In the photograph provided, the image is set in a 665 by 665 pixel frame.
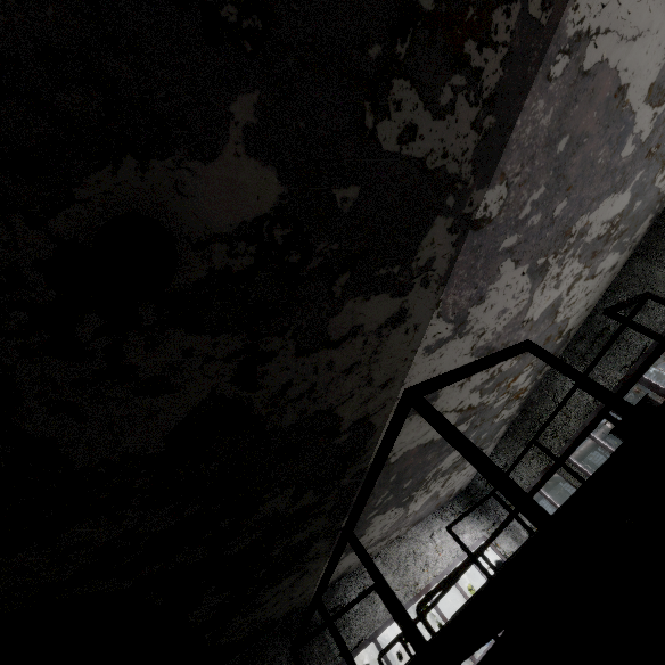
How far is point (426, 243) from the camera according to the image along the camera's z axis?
4.86 metres

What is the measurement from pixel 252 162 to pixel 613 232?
9697 millimetres

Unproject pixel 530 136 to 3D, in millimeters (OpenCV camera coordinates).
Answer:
(2603, -2600, 4844)

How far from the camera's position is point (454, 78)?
3590 millimetres

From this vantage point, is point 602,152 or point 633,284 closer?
point 602,152

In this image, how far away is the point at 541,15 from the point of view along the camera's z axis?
378 cm

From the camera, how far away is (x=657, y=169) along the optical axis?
8.29 metres

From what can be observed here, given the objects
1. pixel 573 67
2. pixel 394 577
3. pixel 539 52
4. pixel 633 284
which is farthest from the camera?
pixel 394 577

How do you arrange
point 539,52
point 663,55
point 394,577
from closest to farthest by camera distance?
1. point 539,52
2. point 663,55
3. point 394,577

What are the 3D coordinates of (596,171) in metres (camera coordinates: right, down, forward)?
(4.68, -2.88, 6.57)

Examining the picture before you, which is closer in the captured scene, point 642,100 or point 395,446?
point 642,100

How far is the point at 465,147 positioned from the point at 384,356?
10.3 ft

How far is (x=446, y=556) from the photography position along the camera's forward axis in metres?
15.0

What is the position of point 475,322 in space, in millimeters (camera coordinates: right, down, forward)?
(2810, -195, 7284)

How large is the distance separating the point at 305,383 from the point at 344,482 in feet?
13.2

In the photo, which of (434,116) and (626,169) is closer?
(434,116)

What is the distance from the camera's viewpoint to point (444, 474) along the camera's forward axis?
13370mm

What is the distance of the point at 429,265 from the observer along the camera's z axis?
521cm

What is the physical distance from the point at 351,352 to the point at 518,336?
19.6 feet

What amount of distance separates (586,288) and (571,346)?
3192 millimetres

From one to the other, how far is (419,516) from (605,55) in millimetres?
15173

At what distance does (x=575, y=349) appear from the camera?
1278 cm

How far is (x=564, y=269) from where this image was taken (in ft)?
27.8
